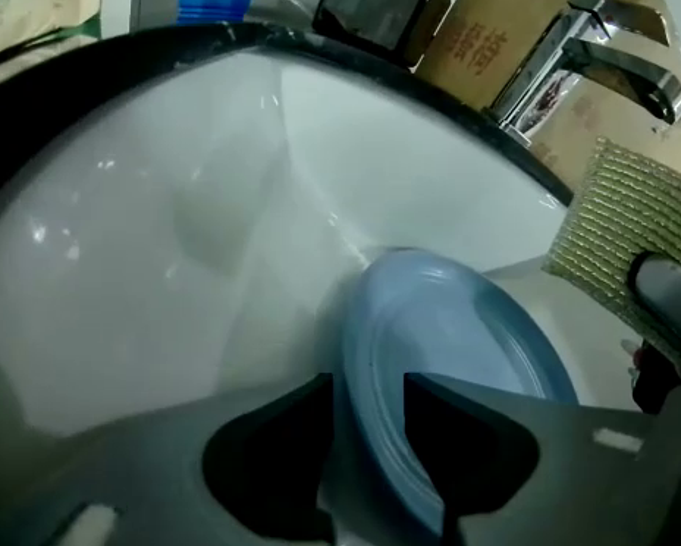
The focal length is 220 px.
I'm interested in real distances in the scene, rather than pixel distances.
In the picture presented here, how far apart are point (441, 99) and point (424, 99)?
1.1 centimetres

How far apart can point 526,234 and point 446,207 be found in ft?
0.375

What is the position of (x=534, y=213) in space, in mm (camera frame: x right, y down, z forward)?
(203, -63, 178)

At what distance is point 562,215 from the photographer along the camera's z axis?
17.5cm

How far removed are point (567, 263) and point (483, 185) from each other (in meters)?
0.105

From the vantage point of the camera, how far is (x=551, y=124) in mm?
180

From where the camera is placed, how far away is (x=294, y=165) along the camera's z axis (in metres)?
0.156

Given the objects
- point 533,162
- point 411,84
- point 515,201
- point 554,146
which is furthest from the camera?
point 554,146

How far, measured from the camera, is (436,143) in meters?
0.141

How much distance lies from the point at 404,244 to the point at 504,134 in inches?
5.23

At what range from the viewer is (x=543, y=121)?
0.137 metres

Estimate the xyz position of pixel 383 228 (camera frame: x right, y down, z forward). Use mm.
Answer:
(40, -42, 202)

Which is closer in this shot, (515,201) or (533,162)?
(533,162)

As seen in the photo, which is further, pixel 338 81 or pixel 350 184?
pixel 350 184

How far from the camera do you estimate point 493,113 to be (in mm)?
160

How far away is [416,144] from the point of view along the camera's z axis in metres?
0.143

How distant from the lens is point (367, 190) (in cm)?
17.4

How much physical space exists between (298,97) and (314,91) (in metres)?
0.011

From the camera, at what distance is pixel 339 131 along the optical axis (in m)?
0.140

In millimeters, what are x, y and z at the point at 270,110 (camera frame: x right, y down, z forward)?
(-48, -105, 124)

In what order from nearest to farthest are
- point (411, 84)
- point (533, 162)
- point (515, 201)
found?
point (411, 84), point (533, 162), point (515, 201)

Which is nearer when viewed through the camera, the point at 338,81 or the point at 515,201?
the point at 338,81
